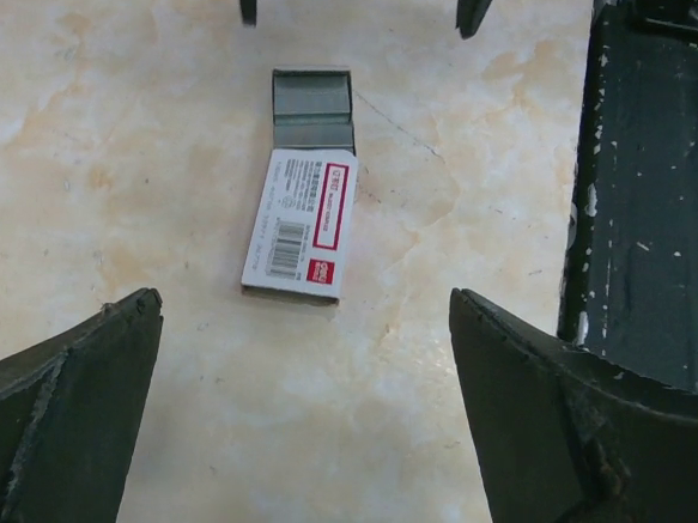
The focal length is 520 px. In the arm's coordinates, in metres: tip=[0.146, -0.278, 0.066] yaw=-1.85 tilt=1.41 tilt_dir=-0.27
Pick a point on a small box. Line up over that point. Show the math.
Small box: at (296, 260)
Going straight down, the gripper lands at: (308, 362)
Error right in the image ≈ -0.004 m
Error up in the image ≈ 0.036 m
Image right, in the arm's axes = (cos(yaw), sin(yaw)) = (cos(-1.85), sin(-1.85)) = (-0.276, -0.961)
Image up, in the arm's axes = (-sin(yaw), cos(yaw)) = (0.961, -0.276)
Move = error right × image right + error up × image up = -0.004 × (-0.276, -0.961) + 0.036 × (0.961, -0.276) = (0.036, -0.006) m
New position = tip + move = (0.146, -0.278) + (0.036, -0.006) = (0.182, -0.284) m
Distance to move = √(0.036² + (-0.006)²) = 0.036 m
Lined up before the move (within 0.02 m)? 0.036 ≥ 0.02, so no
